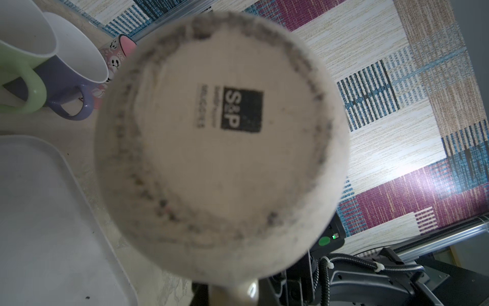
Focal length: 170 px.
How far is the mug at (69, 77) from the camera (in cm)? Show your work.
Physical span ≈ 12.1 cm
Edge pixels: (63, 117), (78, 29)
Apparent span = sqrt((78 - 63)^2 + (117 - 29)^2) = 89 px
Distance = focal length * physical span / apparent span = 170 * 12.1 / 89 = 23.1 cm
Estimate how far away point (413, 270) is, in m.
0.312
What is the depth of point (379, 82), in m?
0.526
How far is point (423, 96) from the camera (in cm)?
51.9
